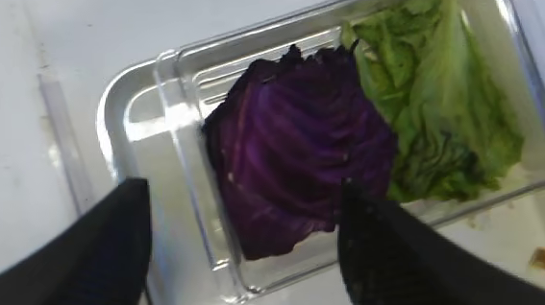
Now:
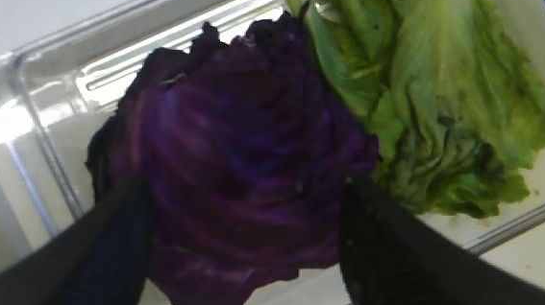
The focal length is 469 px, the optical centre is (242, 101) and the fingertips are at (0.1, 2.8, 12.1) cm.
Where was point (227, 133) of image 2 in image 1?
[300, 117]
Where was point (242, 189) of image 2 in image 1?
[307, 155]
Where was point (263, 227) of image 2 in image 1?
[318, 185]
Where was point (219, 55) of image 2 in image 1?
[299, 66]
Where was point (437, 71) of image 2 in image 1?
[442, 98]
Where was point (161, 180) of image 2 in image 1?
[253, 144]
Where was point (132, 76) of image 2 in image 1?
[234, 79]
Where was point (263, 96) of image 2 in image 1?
[325, 96]
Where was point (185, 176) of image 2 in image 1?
[270, 142]
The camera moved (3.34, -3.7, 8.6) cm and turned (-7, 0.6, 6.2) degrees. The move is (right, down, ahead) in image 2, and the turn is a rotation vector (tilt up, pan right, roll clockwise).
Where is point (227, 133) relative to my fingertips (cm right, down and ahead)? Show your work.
In image 1: (300, 117)
Lens distortion: small
Without the rotation = (300, 117) rotated by (7, -0.6, -6.2) degrees = (294, 54)
Parallax in y = 54 - 133 = -79 px
Pixels from centre = 54 - 101 = -47 px
Depth = (focal length × move down - pixels from centre × move ahead) / parallax = (469 × (-3.7) - (-47) × 8.6) / (-79) = (-1735.3 - (-404.2)) / (-79) = -1331.1 / (-79) = 16.8 cm
Right of the camera = (x - centre x) × depth / focal length = (227 - 242) × 16.8 / 469 = -0.5 cm
Down from the camera = (y - centre y) × depth / focal length = (133 - 101) × 16.8 / 469 = 1.1 cm
From the fingertips = (right, down, depth) - fingertips = (-0.5, 1.1, 16.8) - (0.1, 2.8, 12.1) = (-0.6, -1.7, 4.7) cm
Between the fingers? no
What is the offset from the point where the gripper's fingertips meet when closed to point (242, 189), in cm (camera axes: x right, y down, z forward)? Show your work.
In image 1: (307, 155)
Lens distortion: small
Without the rotation = (307, 155) rotated by (7, -0.6, -6.2) degrees = (304, 91)
Parallax in y = 91 - 189 = -98 px
Pixels from centre = 91 - 101 = -10 px
Depth = (focal length × move down - pixels from centre × move ahead) / parallax = (469 × (-3.7) - (-10) × 8.6) / (-98) = (-1735.3 - (-86)) / (-98) = -1649.3 / (-98) = 16.8 cm
Right of the camera = (x - centre x) × depth / focal length = (242 - 242) × 16.8 / 469 = 0.0 cm
Down from the camera = (y - centre y) × depth / focal length = (189 - 101) × 16.8 / 469 = 3.2 cm
From the fingertips = (right, down, depth) - fingertips = (0.0, 3.2, 16.8) - (0.1, 2.8, 12.1) = (-0.1, 0.4, 4.7) cm
Between the fingers? no
